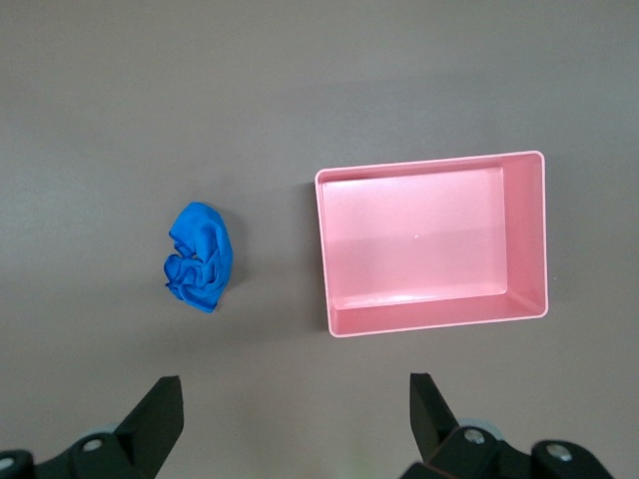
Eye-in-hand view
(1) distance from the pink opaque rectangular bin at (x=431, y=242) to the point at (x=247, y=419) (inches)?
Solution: 17.4
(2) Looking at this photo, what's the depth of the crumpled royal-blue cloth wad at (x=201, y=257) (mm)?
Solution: 586
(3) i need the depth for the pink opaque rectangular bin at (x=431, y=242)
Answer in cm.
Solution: 63.6
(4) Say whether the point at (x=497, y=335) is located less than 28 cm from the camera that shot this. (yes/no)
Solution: No
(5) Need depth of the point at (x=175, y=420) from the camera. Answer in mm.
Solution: 143
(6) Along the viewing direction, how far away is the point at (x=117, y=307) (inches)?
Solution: 25.5
